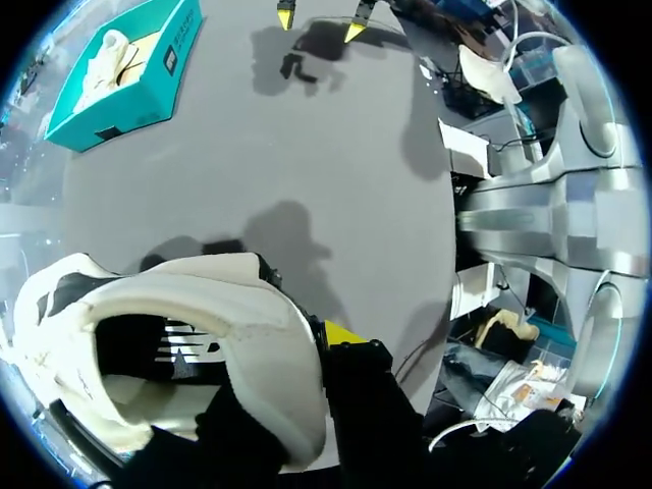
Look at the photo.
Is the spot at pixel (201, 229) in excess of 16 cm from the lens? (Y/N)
Y
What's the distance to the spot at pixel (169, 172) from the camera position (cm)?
Looks like 30.1 cm.
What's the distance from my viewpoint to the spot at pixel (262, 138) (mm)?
Looks like 337 mm.
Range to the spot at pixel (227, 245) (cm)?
Approximately 33.6 cm.
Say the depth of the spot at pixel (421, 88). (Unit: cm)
The spot at pixel (421, 88) sits about 41.0 cm away.
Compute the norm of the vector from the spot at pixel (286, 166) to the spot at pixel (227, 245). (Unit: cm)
I'd say 16.6 cm.
